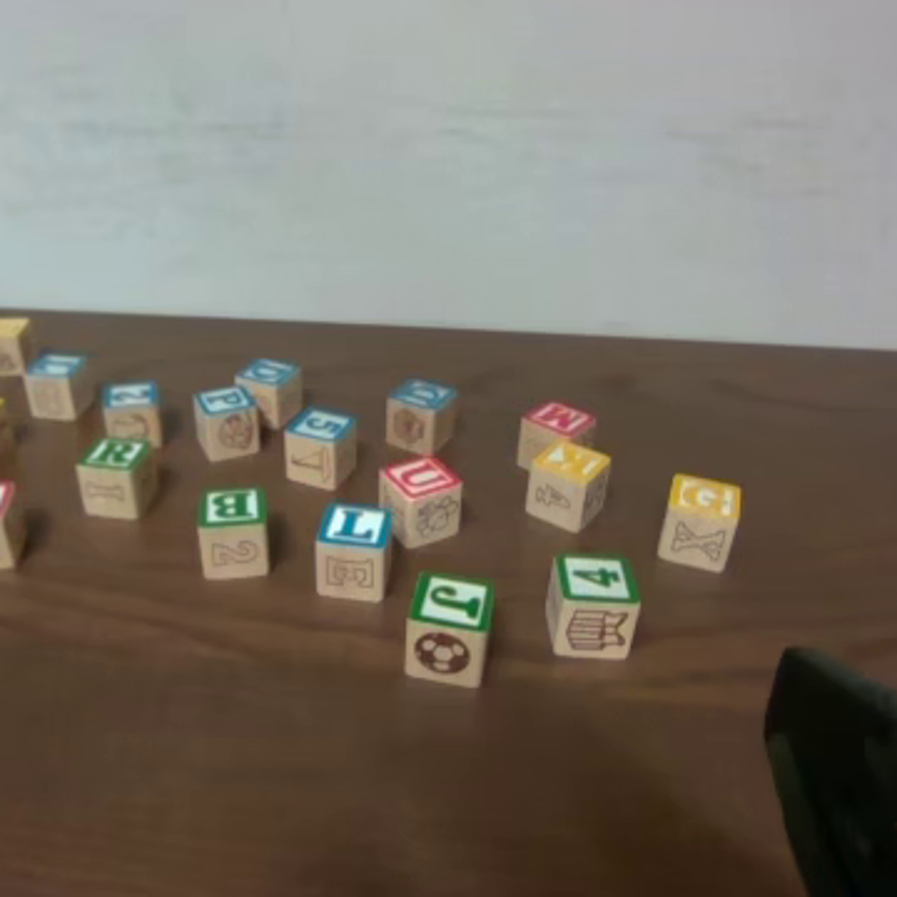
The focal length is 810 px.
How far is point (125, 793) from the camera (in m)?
0.278
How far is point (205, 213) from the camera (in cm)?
60.1
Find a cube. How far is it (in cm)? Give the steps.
Position in the image: (454, 601)
Opposite edges: (440, 680), (457, 577)
Size in pixels = √((457 - 440)² + (680 - 577)²) = 104 px
True size ≈ 4.1 cm
Distance from the camera = focal length × true size / size in pixels = 810 × 4.1 / 104 = 31.9 cm
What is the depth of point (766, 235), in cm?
55.6
